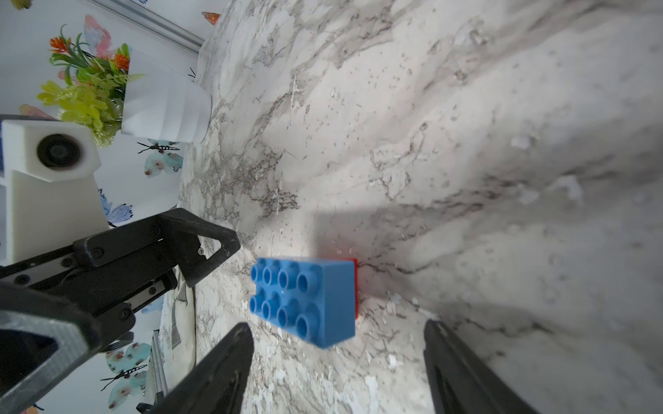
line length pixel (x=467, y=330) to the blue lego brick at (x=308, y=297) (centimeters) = 6.6
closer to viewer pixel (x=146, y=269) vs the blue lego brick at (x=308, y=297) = blue lego brick at (x=308, y=297)
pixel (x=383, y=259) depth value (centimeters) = 12.1
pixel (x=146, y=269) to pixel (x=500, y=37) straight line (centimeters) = 24.8
